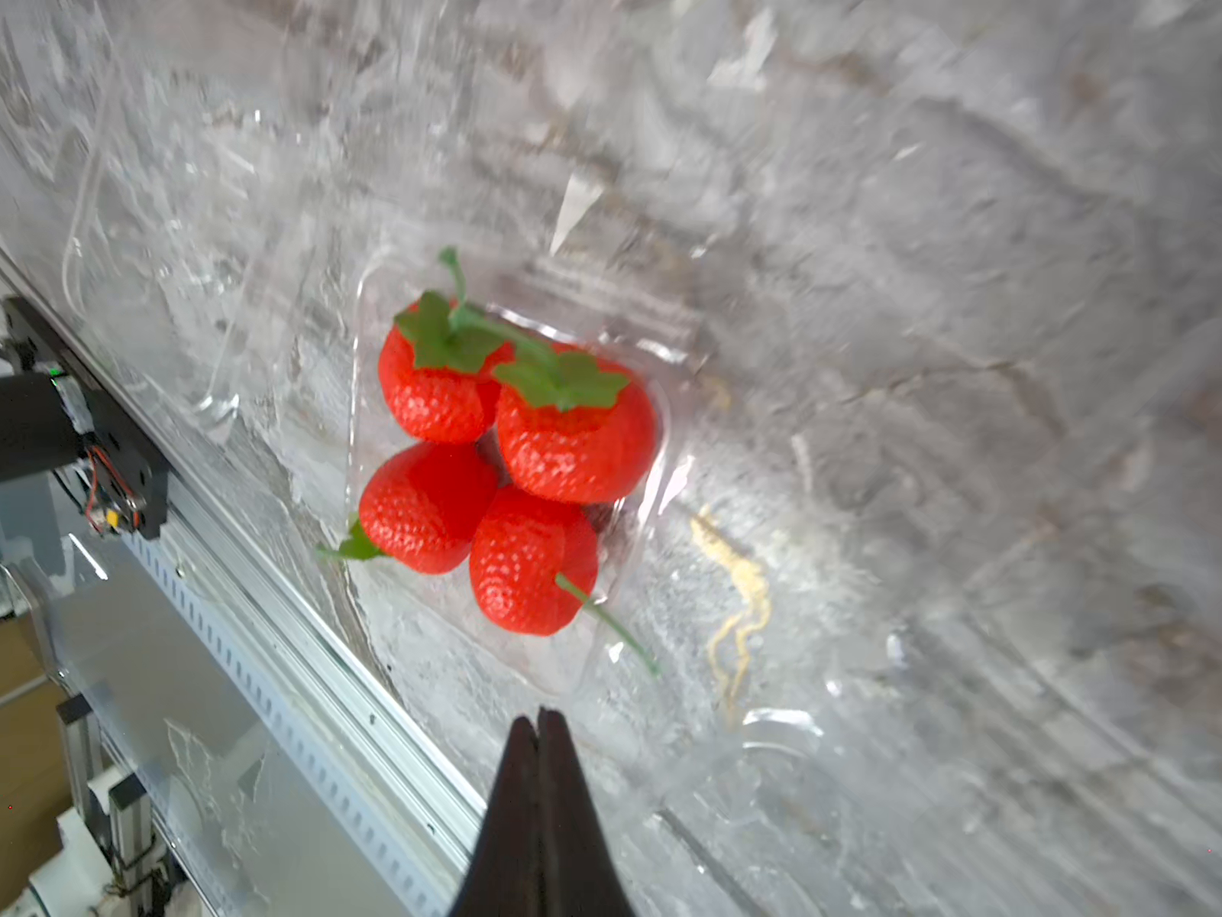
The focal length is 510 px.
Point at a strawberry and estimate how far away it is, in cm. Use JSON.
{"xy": [533, 536], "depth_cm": 14.0}
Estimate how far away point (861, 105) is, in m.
0.102
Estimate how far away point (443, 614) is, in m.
0.215
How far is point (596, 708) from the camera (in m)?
0.183
